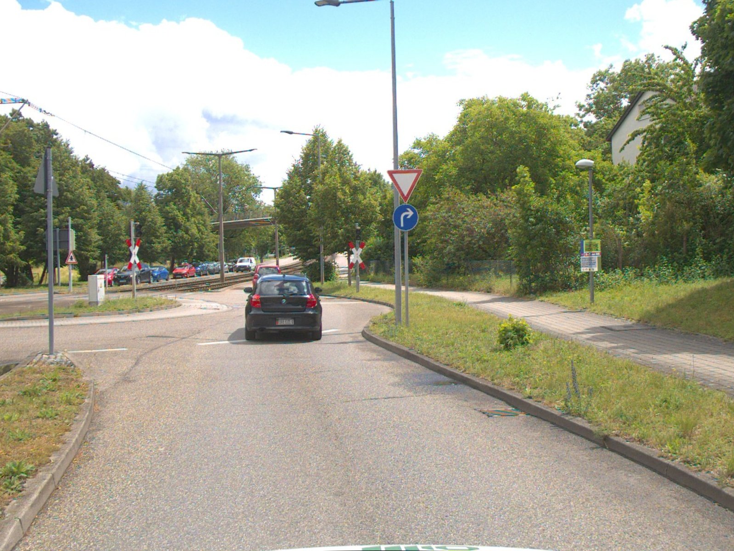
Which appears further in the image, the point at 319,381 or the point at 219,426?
the point at 319,381

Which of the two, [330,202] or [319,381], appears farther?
[330,202]

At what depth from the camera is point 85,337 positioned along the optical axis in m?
17.1

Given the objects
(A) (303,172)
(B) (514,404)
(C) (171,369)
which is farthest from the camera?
(A) (303,172)

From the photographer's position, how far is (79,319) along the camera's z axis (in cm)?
2174

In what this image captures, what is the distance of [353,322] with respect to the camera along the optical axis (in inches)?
849

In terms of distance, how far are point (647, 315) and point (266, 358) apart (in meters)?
8.72

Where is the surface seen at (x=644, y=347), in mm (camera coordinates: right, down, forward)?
(4638, 1151, 12278)

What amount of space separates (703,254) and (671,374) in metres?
18.0

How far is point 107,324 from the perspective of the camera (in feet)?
68.0

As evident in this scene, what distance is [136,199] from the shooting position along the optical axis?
7914 cm

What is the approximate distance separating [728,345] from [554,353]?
11.0 feet

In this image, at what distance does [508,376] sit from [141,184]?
245ft

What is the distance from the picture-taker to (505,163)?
4199 cm

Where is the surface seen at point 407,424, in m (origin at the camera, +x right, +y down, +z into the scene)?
(0.42, 1.47, 7.65)

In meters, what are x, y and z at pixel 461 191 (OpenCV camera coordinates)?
(5.46, -4.64, 42.80)

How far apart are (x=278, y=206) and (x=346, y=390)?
37529mm

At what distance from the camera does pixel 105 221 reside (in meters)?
68.7

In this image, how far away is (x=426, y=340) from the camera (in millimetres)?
14458

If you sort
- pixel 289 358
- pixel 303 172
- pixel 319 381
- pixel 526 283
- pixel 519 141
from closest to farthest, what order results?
pixel 319 381
pixel 289 358
pixel 526 283
pixel 519 141
pixel 303 172

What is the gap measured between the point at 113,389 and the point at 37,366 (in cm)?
203

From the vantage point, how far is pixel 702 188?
1023 inches

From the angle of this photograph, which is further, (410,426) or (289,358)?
(289,358)
